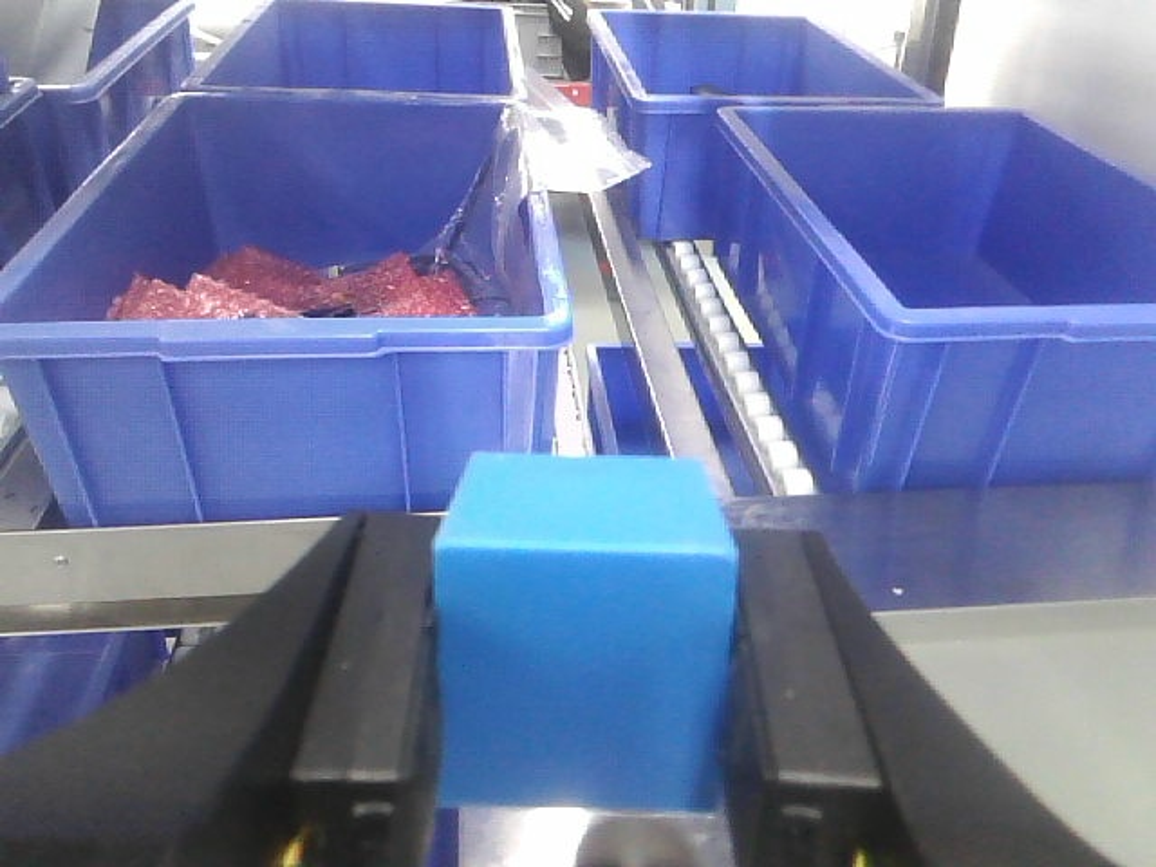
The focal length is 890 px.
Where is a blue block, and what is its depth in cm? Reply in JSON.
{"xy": [584, 569], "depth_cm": 9.6}
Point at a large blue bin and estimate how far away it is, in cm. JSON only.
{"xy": [158, 423], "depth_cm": 54.9}
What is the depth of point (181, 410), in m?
0.55
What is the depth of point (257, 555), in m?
0.61
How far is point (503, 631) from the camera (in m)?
0.10
